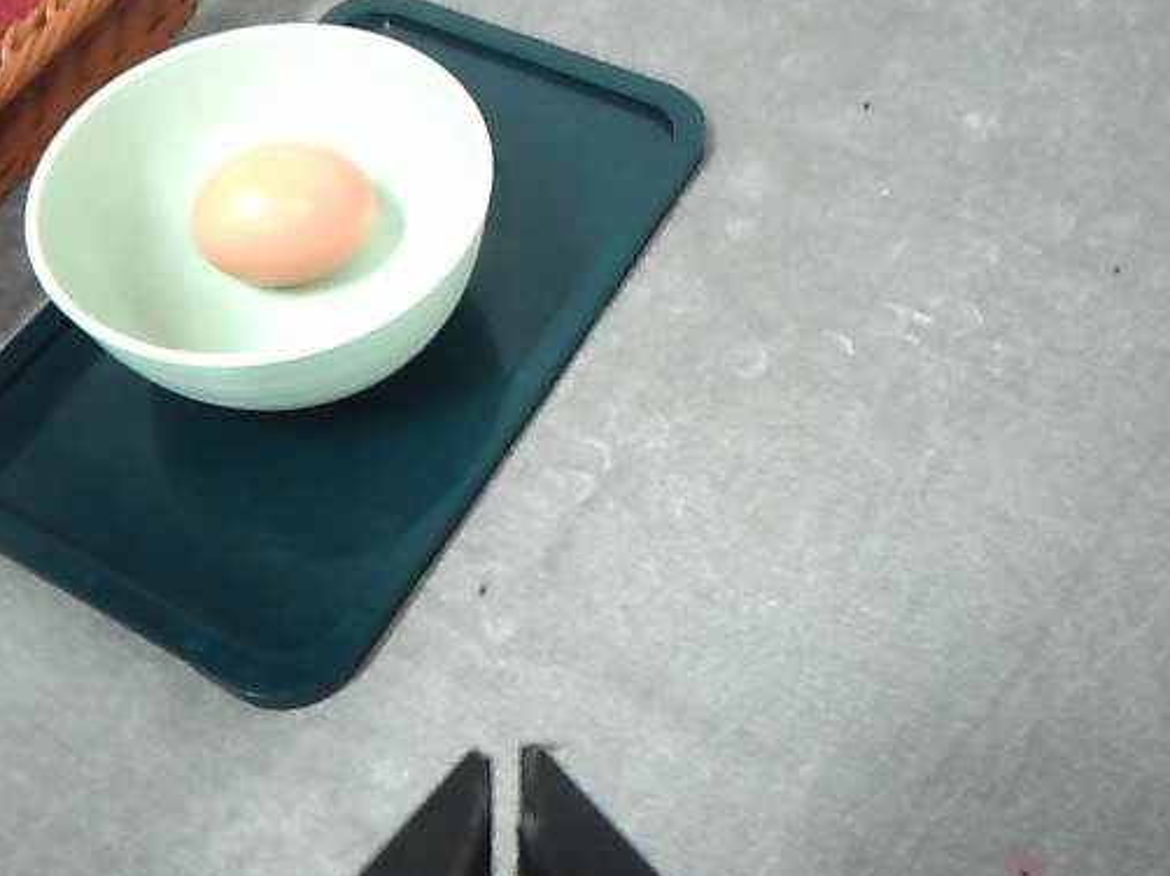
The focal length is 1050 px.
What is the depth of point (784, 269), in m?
0.359
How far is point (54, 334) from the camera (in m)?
0.355
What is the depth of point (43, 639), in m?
0.307
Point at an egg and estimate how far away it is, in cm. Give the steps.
Pixel: (283, 213)
Opposite edges: (203, 254), (364, 174)
Size in pixels = √((364 − 203)² + (254 − 174)²) = 180 px
True size ≈ 5.8 cm
Depth = focal length × true size ÷ size in pixels = 1050 × 5.8 ÷ 180 = 33.8 cm
